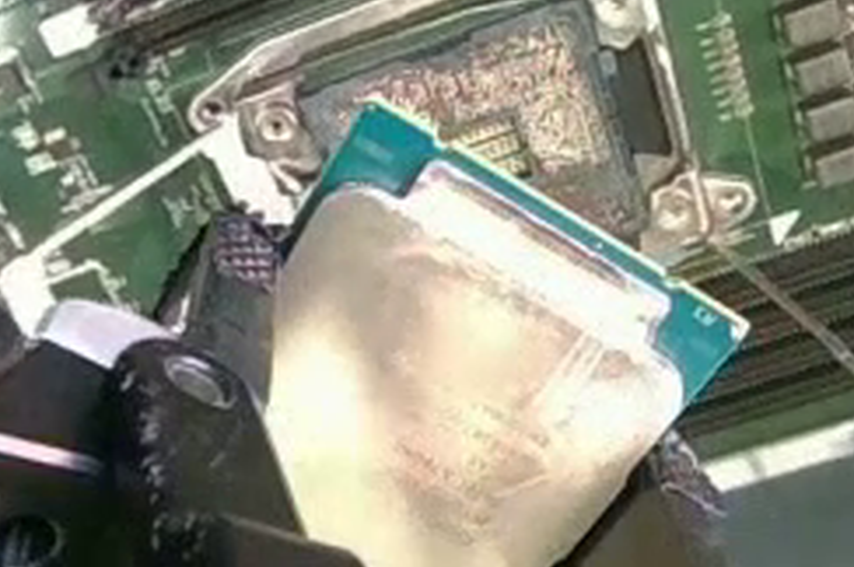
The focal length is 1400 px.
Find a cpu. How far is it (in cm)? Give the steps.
Location: (474, 393)
Edges: (278, 285), (614, 495)
Apparent span = sqrt((614 - 278)^2 + (495 - 285)^2) = 396 px
Physical span: about 4.2 cm
Distance from the camera = focal length * physical span / apparent span = 1400 * 4.2 / 396 = 14.8 cm
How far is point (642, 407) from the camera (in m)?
0.141
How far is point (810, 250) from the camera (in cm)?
29.4
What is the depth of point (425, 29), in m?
0.267
